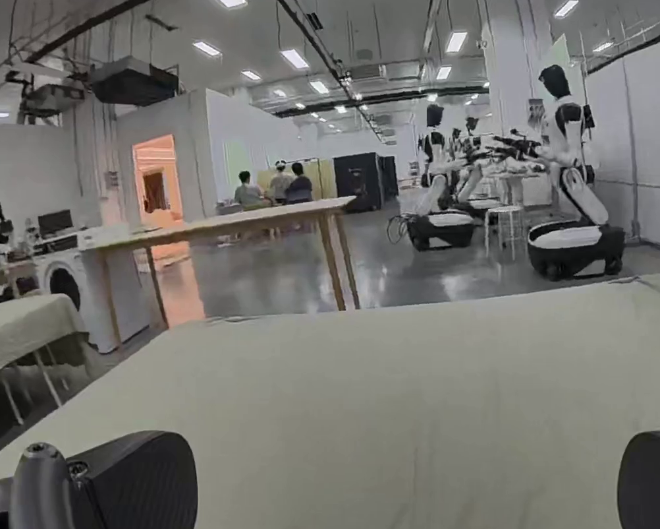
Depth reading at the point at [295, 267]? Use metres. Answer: 4.53 m.
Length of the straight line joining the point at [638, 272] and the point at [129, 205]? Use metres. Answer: 8.46 m.
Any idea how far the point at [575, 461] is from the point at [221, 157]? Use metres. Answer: 7.48 m.
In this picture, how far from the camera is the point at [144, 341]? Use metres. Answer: 2.55 m.
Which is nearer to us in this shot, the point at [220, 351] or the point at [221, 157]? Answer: The point at [220, 351].
